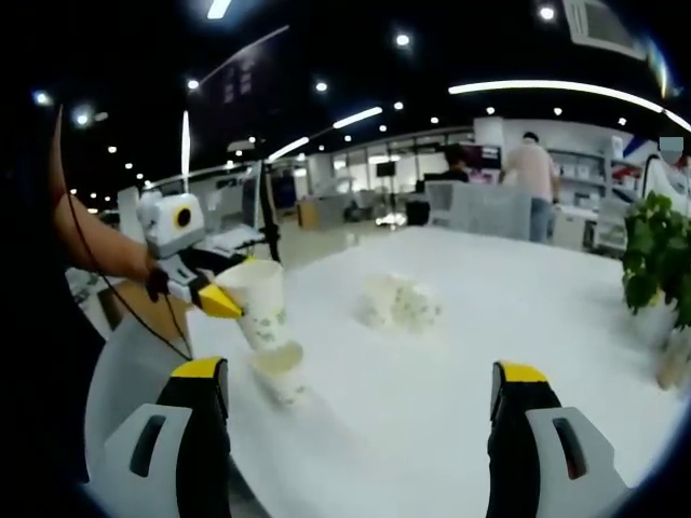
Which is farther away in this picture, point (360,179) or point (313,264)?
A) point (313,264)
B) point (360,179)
B
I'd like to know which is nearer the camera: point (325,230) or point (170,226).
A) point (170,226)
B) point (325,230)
A
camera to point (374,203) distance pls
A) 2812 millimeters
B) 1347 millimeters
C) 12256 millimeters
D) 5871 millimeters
D
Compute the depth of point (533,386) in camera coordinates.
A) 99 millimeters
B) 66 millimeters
B
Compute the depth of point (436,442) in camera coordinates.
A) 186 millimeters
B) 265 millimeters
A
